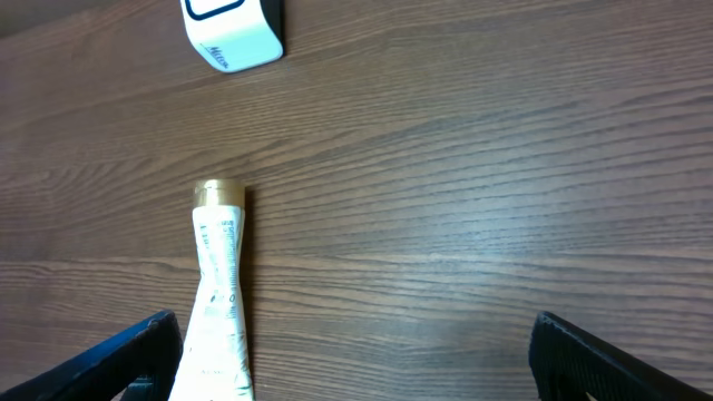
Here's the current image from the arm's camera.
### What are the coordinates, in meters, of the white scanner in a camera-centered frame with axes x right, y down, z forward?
(-0.117, -0.169, 0.353)

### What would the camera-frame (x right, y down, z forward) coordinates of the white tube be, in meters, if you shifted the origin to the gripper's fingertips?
(-0.119, 0.111, 0.215)

